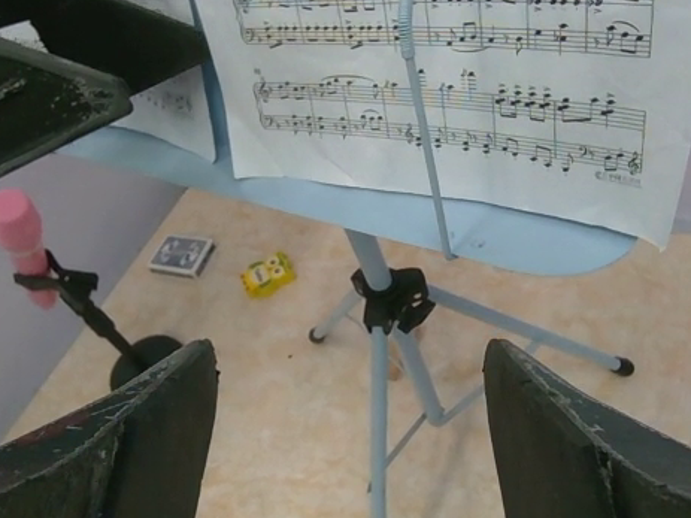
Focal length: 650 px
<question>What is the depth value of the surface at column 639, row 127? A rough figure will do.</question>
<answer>21 centimetres</answer>
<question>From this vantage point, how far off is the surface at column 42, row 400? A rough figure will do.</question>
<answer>90 centimetres</answer>
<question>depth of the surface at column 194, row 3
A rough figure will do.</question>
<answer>30 centimetres</answer>
